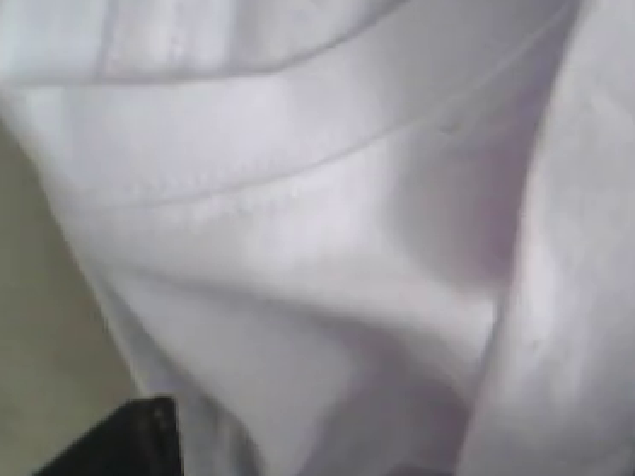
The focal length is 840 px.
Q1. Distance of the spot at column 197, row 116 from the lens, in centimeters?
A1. 12.6

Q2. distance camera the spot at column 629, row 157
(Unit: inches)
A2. 5.1

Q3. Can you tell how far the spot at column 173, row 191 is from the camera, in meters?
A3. 0.124

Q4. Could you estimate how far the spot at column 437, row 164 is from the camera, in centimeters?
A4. 13.3

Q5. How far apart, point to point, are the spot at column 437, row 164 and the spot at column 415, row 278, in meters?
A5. 0.019

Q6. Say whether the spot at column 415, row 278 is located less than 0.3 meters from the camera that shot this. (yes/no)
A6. yes

